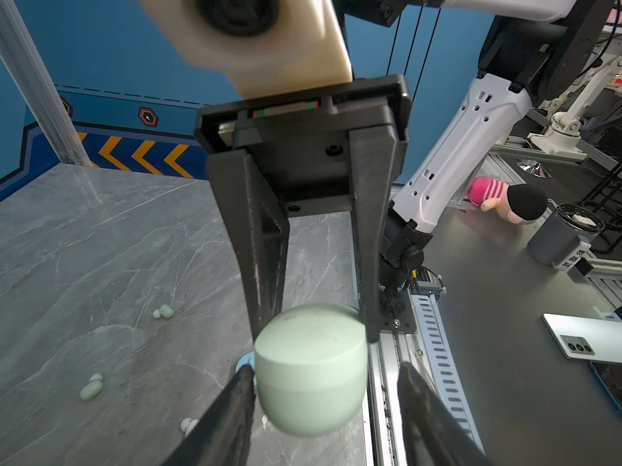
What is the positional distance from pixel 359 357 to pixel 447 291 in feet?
1.549

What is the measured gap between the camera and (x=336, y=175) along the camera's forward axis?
0.455 ft

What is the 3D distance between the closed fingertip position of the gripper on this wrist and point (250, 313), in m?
0.038

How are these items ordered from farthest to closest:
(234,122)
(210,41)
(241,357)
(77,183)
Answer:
(77,183), (241,357), (234,122), (210,41)

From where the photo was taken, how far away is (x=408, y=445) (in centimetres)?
8.7

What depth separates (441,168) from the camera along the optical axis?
1.102ft

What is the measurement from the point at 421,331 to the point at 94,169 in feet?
2.605

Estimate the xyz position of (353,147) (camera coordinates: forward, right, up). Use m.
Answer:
(0.104, 0.018, 0.032)

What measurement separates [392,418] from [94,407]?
0.361 m

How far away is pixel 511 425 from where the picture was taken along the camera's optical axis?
0.338 metres

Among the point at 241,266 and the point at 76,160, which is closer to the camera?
the point at 241,266

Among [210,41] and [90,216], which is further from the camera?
[90,216]

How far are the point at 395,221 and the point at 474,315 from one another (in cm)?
23.7

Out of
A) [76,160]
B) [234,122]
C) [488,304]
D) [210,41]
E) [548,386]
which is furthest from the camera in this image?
[76,160]

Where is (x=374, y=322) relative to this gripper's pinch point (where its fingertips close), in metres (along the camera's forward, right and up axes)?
(0.006, 0.020, 0.017)

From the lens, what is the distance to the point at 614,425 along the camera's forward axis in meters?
0.345

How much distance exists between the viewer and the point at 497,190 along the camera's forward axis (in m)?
0.640

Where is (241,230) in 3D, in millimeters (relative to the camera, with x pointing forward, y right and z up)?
(111, -28, 1)

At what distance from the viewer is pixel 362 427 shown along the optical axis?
0.328 metres

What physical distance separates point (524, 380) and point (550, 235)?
1.029 feet

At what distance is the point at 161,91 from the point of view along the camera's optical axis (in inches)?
23.92

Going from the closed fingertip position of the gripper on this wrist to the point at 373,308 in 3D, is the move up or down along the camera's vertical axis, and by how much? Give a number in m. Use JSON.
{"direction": "up", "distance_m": 0.022}

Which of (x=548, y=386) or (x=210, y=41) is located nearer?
(x=210, y=41)

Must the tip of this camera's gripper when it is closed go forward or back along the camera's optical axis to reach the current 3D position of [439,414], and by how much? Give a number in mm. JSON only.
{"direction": "back", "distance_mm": 27}

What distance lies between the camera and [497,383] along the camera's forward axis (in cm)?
37.2

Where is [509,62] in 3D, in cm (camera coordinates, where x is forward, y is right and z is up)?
(28.6, 23.1, 18.5)

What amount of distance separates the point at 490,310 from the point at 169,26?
0.565 m
